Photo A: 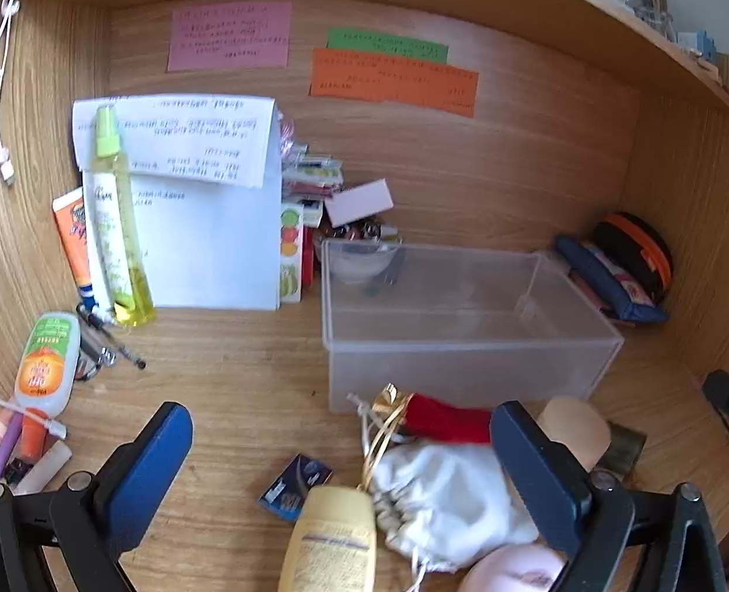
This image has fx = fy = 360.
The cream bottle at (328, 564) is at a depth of 14 centimetres.
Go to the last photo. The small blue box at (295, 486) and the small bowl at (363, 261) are 24 centimetres apart.
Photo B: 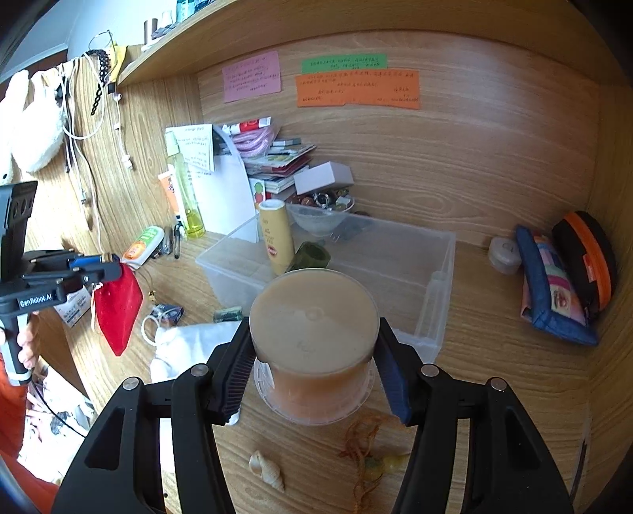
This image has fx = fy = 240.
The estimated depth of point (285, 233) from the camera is 28 centimetres.
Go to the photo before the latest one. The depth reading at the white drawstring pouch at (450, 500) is 18 centimetres.
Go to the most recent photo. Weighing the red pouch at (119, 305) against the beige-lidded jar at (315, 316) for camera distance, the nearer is the beige-lidded jar.
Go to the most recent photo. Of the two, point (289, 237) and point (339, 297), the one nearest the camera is point (339, 297).
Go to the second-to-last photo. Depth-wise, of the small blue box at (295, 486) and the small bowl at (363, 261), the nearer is the small blue box.
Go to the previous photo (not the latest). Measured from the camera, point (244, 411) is 25 centimetres away.
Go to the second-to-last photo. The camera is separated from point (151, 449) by 7 centimetres.
